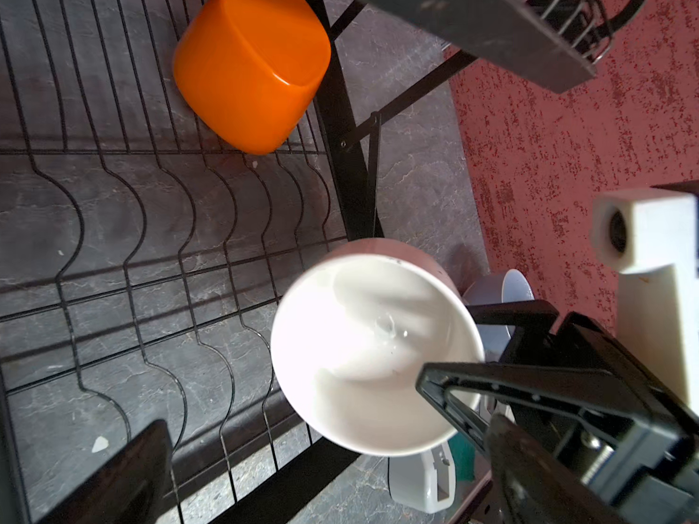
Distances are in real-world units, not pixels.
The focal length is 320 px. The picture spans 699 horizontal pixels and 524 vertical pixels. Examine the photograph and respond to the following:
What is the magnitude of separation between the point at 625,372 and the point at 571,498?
0.109 m

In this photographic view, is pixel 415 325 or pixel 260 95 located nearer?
pixel 415 325

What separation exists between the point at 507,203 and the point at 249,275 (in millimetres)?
549

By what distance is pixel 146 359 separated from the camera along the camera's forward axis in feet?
0.716

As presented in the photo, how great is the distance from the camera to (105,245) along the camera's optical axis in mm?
211

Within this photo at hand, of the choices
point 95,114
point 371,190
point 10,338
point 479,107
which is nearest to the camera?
point 10,338

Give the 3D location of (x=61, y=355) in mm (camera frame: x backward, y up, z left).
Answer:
(-189, -55, 182)

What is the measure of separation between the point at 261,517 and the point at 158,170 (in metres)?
0.243

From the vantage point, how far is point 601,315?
1.826 feet

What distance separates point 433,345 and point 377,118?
0.621 feet

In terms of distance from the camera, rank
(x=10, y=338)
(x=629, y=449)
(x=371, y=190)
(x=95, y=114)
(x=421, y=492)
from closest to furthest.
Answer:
(x=629, y=449), (x=10, y=338), (x=95, y=114), (x=371, y=190), (x=421, y=492)

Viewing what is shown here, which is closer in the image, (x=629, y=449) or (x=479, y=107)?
(x=629, y=449)

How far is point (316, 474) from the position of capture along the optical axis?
9.44 inches

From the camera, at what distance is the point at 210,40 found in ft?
0.683

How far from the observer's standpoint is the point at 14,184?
0.183 meters

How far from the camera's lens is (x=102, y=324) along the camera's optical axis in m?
0.204

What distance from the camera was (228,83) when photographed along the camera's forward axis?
0.221 metres

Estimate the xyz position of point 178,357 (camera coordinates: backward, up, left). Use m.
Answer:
(-0.233, -0.067, 0.130)

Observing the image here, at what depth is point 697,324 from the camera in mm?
137

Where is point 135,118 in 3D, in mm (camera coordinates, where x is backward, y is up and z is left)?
(-231, 104, 165)

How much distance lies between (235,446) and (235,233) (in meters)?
0.161

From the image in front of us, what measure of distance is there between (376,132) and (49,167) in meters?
0.246
